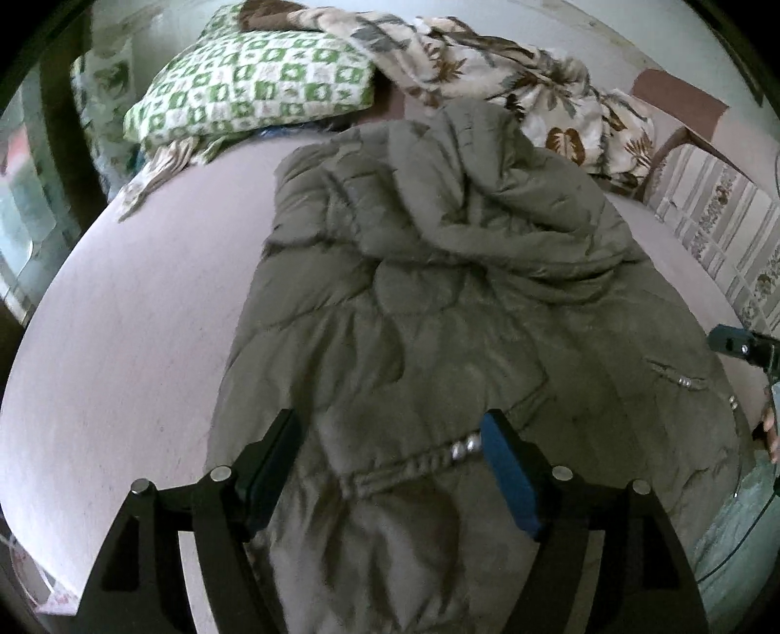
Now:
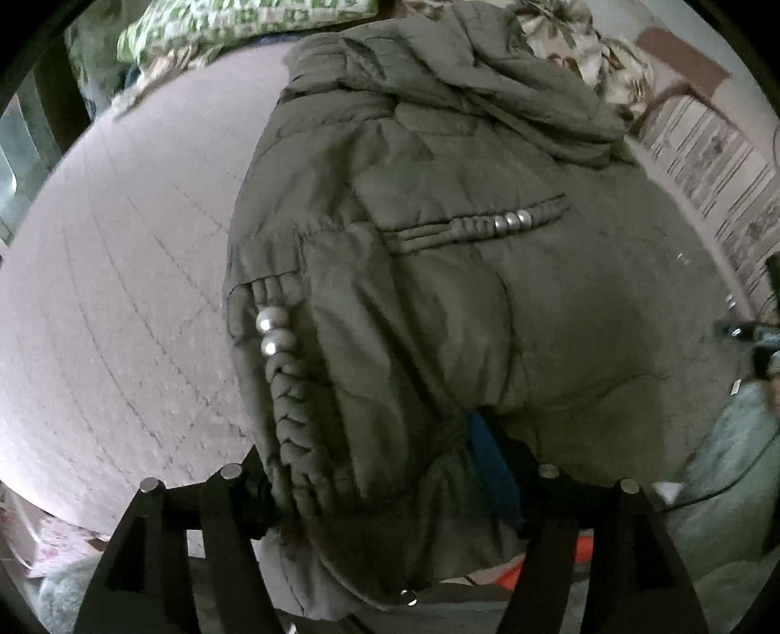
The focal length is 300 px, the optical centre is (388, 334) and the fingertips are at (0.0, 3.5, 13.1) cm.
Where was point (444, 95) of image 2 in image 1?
[429, 252]
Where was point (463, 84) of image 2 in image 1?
[447, 249]
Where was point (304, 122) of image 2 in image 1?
[277, 309]
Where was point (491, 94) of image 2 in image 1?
[478, 258]
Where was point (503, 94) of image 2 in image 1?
[491, 258]
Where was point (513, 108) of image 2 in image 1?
[502, 266]
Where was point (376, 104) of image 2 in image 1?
[355, 270]
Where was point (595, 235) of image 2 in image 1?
[569, 427]
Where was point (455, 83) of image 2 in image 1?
[438, 247]
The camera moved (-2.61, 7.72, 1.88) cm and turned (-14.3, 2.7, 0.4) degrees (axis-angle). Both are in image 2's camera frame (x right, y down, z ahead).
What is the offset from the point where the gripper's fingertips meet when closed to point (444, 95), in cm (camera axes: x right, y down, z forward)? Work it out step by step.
Same point in image 1: (429, 252)
Lens distortion: too large to triangulate
Depth by eye ≈ 18.9 cm
Right of the camera ≈ 4.7 cm
Down from the camera ≈ -20.0 cm
Offset = (right, down, depth) - fingertips = (4.7, -20.0, 18.9) - (0.0, 3.5, 13.1) = (4.7, -23.5, 5.8) cm
Would closing now pinch that exact spot? no
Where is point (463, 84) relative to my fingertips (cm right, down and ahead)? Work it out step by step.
Same point in image 1: (447, 249)
Lens distortion: too large to triangulate
Depth by eye ≈ 17.5 cm
Right of the camera ≈ 6.1 cm
Down from the camera ≈ -20.3 cm
Offset = (right, down, depth) - fingertips = (6.1, -20.3, 17.5) - (0.0, 3.5, 13.1) = (6.1, -23.8, 4.4) cm
Would closing now pinch that exact spot? no
